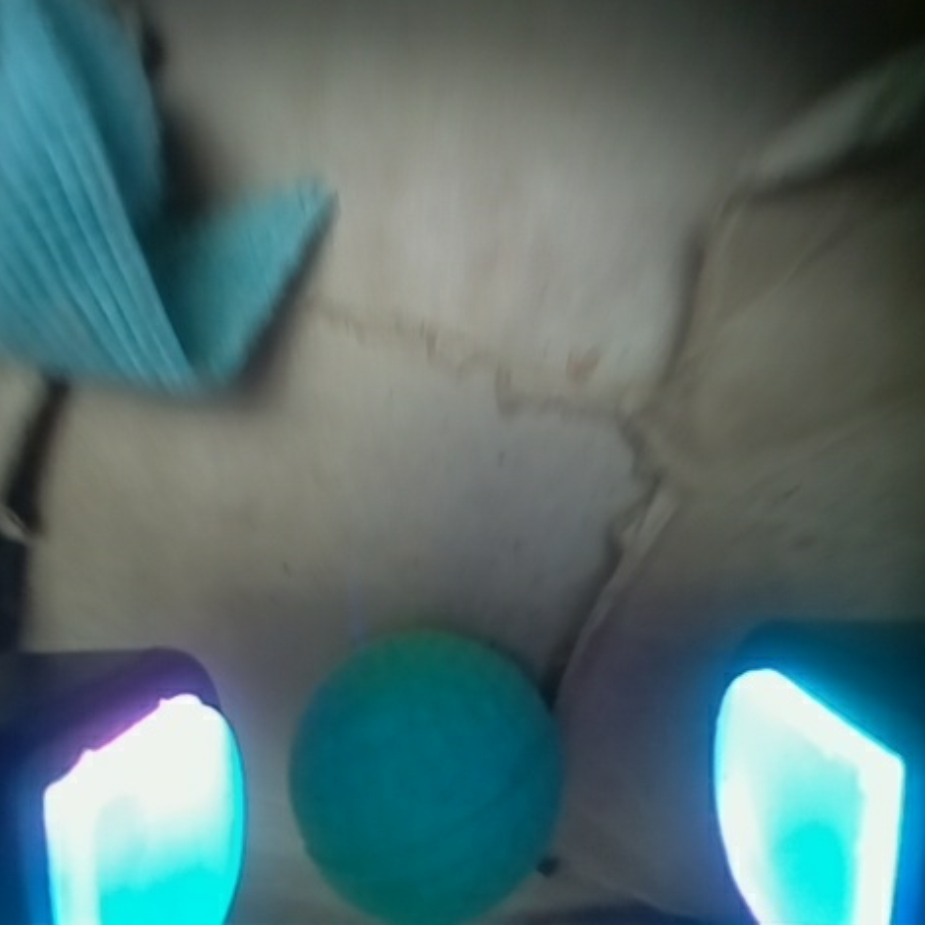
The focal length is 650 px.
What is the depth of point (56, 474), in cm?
11.8
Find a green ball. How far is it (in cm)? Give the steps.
Position in the image: (425, 782)
Opposite edges: (290, 778), (561, 778)
Size in the image = 561 − 290 = 271 px
True size ≈ 3.8 cm
Depth = focal length × true size ÷ size in the image = 650 × 3.8 ÷ 271 = 9.1 cm
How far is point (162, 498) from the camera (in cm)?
11.8
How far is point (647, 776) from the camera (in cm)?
11.2
